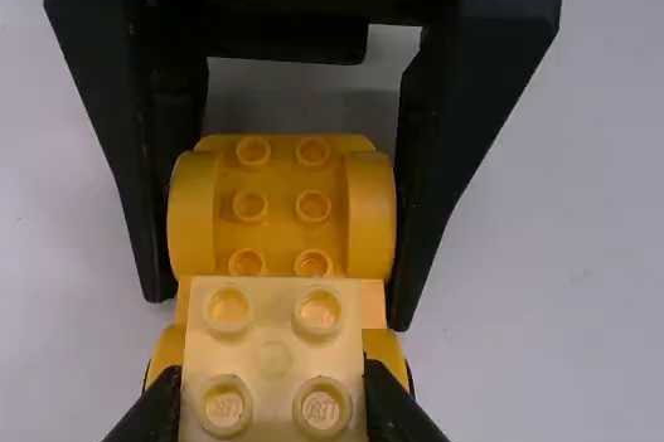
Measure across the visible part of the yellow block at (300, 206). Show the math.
Real size ≈ 5.4 cm
Endpoints: (169, 205), (395, 207)
Size in pixels = sqrt((395 - 169)^2 + (207 - 205)^2) = 226 px
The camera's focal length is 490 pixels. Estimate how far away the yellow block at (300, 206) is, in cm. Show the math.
Depth = focal length * real size / size in pixels = 490 * 5.4 / 226 = 11.7 cm
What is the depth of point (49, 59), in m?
0.179
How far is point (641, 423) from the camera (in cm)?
12.5
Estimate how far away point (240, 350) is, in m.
0.088
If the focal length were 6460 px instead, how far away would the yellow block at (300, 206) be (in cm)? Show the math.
Depth = focal length * real size / size in pixels = 6460 * 5.4 / 226 = 154.4 cm
